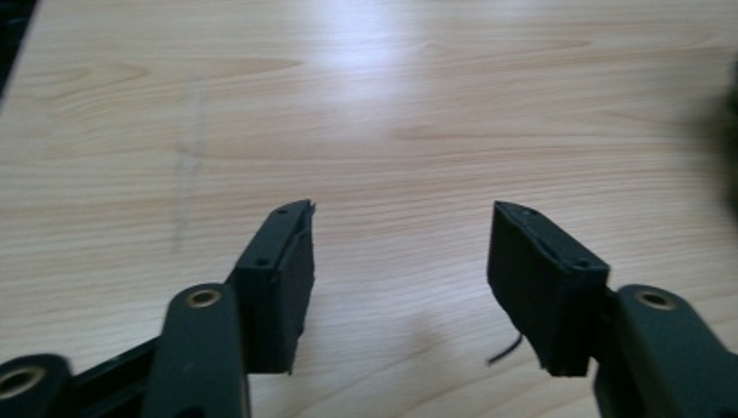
Give me the depth of point 343,357. A rough figure will do. Spell it out. Twelve centimetres
Say the depth of point 352,220. A rough figure will do. Spell it out. Fifteen centimetres
From where this photo was taken, how far away is point 389,251? A rough figure will do. Spell it out. Fourteen centimetres
